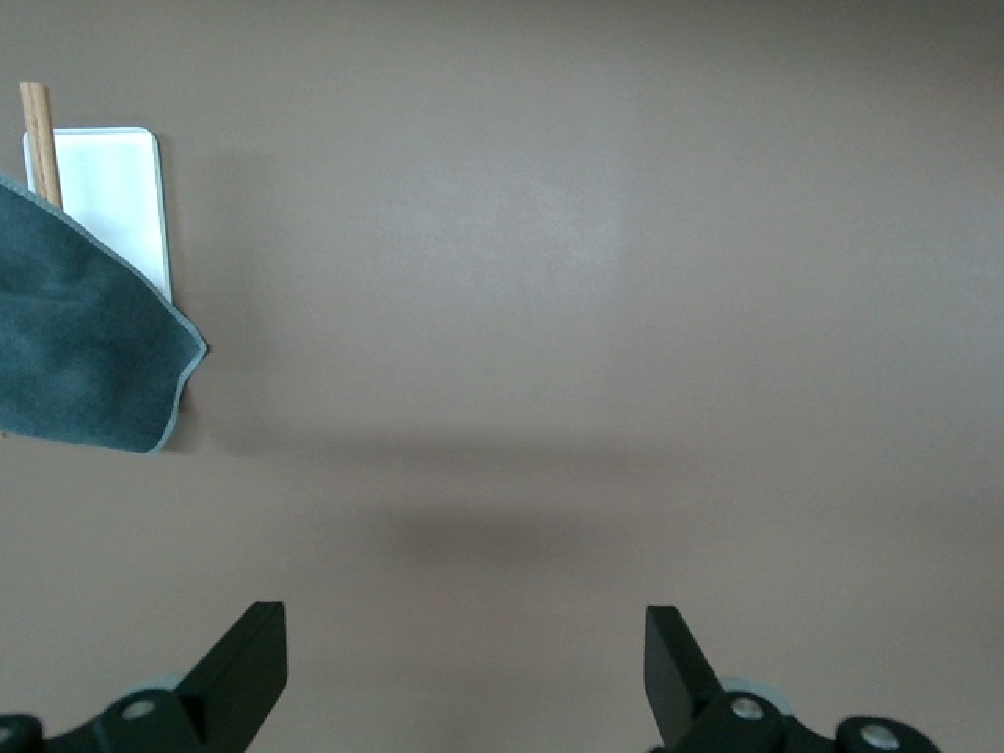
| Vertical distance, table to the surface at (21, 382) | 12.3 cm |
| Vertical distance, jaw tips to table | 37.2 cm |
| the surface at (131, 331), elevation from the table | 6.2 cm |
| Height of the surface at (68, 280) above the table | 9.8 cm |
